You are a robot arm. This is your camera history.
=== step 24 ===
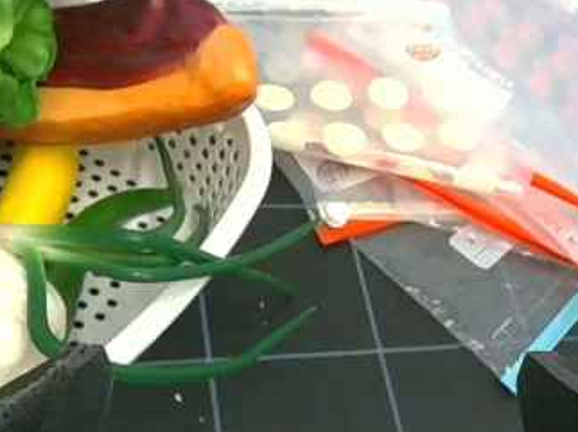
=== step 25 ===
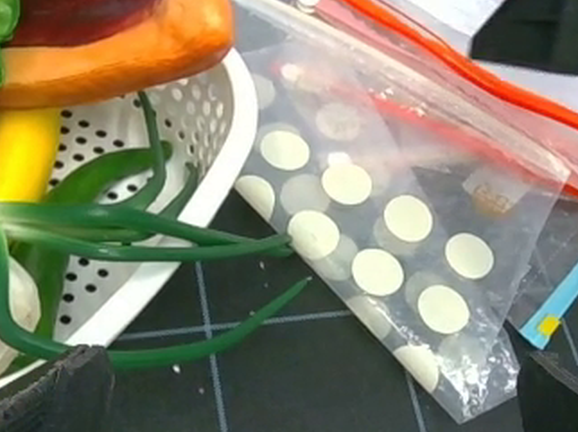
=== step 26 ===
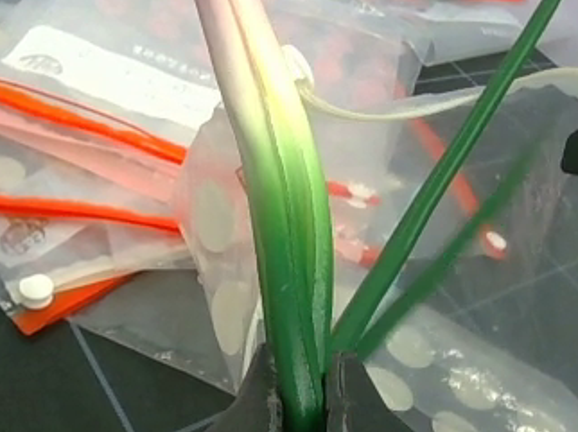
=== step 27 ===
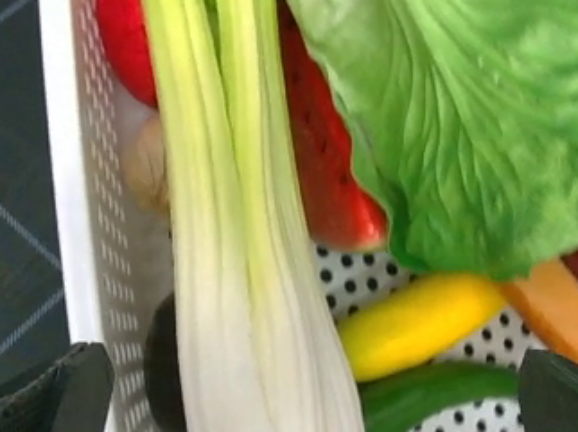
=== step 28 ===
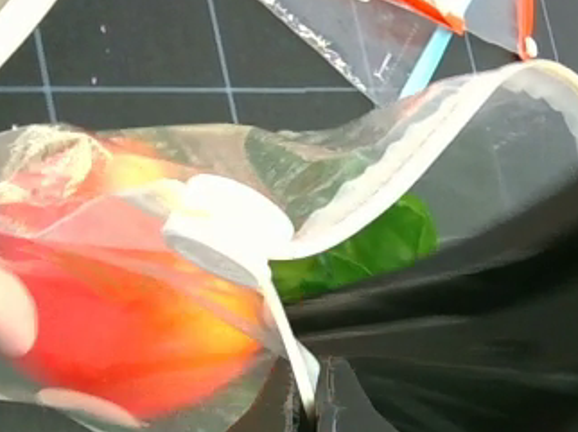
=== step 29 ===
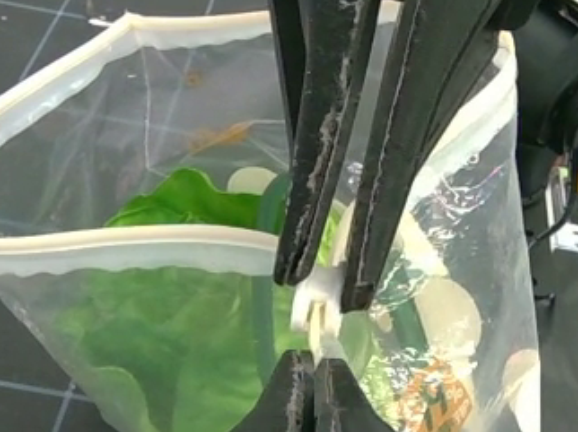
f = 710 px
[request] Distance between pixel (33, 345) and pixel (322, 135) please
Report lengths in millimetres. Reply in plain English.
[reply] Somewhere around 314 millimeters.
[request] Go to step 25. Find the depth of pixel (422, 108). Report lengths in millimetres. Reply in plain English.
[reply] Estimated at 471 millimeters.
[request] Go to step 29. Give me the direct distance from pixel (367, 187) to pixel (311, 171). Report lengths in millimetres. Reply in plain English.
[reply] Straight line: 10 millimeters.
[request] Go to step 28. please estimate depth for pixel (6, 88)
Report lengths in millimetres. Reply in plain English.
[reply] Maybe 363 millimeters.
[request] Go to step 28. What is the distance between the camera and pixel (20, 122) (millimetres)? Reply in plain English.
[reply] 363 millimeters.
